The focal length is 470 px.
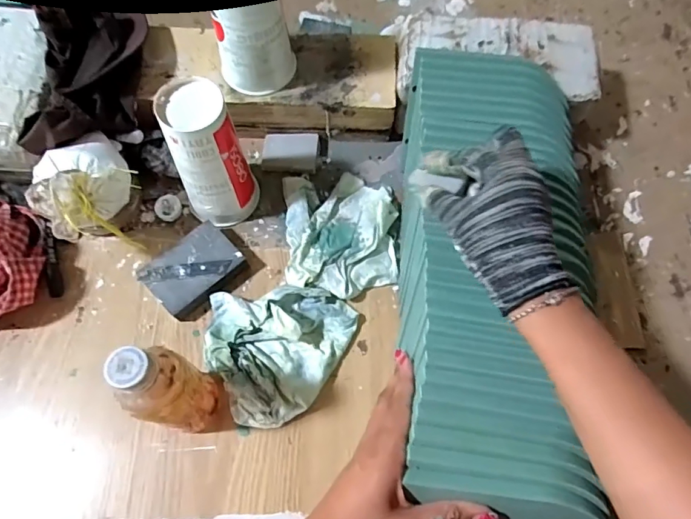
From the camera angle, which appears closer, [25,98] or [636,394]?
[636,394]

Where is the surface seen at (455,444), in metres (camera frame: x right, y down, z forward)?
(0.082, 0.137, 0.346)

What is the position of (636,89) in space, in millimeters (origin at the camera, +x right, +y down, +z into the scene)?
(400, -234, 642)

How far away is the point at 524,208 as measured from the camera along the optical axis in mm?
321

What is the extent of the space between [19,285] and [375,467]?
39.5cm

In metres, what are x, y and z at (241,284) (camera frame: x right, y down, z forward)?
(-0.118, 0.028, 0.525)

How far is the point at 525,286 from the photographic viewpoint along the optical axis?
12.30 inches

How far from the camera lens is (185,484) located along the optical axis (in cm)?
44.5

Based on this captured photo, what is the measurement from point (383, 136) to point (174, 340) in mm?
355

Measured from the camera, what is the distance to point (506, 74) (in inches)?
19.33

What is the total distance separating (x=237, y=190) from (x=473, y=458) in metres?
0.354

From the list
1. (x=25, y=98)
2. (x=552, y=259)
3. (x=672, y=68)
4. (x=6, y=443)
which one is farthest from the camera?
(x=672, y=68)

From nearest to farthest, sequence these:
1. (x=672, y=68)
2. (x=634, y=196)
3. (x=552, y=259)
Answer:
1. (x=552, y=259)
2. (x=634, y=196)
3. (x=672, y=68)

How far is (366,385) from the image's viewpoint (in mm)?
486

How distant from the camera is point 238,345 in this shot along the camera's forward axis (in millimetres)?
475

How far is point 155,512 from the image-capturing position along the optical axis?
436mm

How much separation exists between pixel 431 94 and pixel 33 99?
16.92 inches

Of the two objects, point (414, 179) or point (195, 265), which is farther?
point (195, 265)

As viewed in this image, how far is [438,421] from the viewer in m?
0.349

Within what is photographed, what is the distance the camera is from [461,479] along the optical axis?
33.9 centimetres

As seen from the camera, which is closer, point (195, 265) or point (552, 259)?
point (552, 259)

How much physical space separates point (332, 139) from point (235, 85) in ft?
0.446

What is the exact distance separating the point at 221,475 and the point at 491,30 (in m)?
0.566
